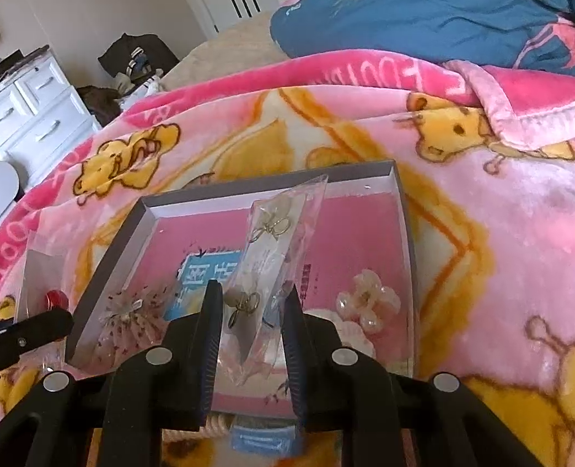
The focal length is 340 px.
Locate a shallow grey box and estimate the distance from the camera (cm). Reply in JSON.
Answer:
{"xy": [411, 243], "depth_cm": 24.3}

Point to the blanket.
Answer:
(557, 287)

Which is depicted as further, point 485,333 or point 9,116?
point 9,116

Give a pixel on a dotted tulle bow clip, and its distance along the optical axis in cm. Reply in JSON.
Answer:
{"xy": [130, 320], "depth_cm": 27.2}

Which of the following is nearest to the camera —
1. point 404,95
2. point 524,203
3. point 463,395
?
point 463,395

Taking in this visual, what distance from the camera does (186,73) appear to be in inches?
37.45

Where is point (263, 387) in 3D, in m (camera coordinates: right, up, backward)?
(-0.015, -0.114, -0.232)

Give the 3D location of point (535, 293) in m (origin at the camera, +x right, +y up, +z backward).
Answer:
(0.189, -0.048, -0.204)

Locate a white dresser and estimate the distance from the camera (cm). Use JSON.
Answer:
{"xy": [28, 116], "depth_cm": 107.2}

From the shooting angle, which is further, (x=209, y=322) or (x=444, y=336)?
(x=444, y=336)

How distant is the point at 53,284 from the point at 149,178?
0.346m

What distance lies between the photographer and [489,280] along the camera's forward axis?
0.228 metres

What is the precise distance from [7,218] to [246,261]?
586 mm

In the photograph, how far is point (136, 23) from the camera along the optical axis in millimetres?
2053

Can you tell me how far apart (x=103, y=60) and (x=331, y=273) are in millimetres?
2249

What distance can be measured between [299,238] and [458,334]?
16.2 centimetres

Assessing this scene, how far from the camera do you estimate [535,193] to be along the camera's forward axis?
0.250 metres

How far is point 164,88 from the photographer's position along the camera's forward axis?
920 millimetres

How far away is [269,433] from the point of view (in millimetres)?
183

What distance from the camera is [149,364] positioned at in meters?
0.073

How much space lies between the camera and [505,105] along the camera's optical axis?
312 millimetres
